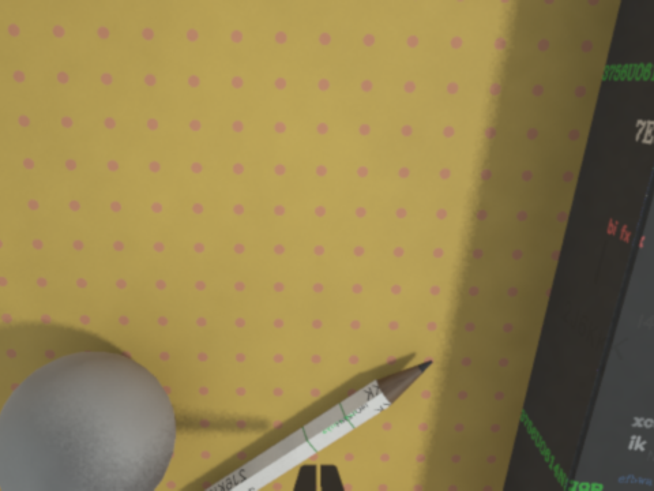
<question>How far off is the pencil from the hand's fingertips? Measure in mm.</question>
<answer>12 mm</answer>
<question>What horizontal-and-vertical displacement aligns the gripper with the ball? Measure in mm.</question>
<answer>52 mm left and 24 mm up</answer>
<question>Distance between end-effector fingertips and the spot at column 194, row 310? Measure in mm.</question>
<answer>54 mm</answer>
